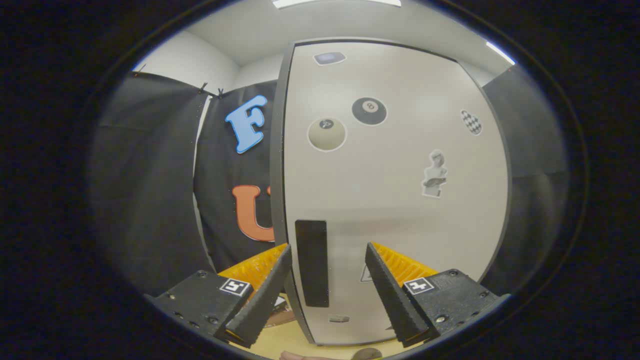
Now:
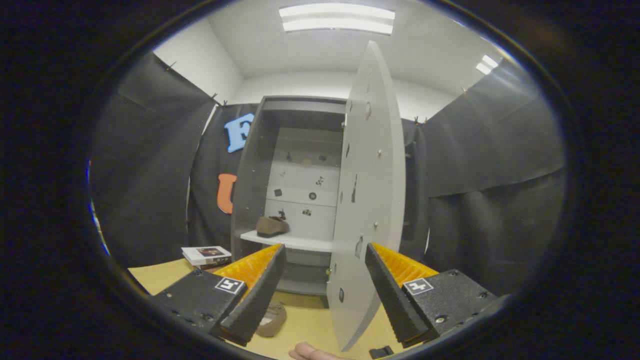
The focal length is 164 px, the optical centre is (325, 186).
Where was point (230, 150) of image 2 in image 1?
[240, 150]
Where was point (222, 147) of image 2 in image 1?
[228, 149]
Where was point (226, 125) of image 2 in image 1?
[227, 117]
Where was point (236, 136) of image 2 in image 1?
[245, 129]
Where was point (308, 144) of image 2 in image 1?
hidden
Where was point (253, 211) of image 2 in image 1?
hidden
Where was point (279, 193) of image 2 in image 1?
hidden
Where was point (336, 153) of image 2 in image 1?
hidden
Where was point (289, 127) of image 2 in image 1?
hidden
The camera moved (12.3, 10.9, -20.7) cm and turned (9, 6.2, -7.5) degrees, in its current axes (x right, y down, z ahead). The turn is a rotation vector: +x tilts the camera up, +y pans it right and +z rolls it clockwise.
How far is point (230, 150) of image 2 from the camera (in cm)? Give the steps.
In image 1: (240, 150)
Lens distortion: too large to triangulate
Depth: about 106.5 cm
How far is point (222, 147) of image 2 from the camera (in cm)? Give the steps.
In image 1: (228, 149)
Lens distortion: too large to triangulate
Depth: about 106.3 cm
